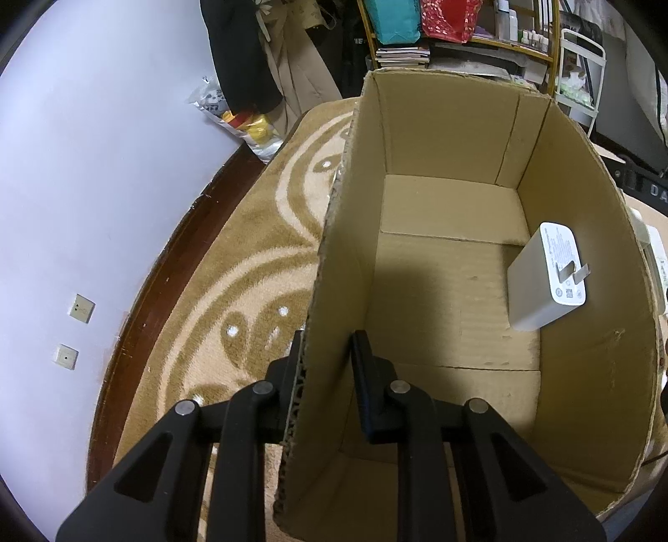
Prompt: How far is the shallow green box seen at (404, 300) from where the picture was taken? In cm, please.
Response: Not in view.

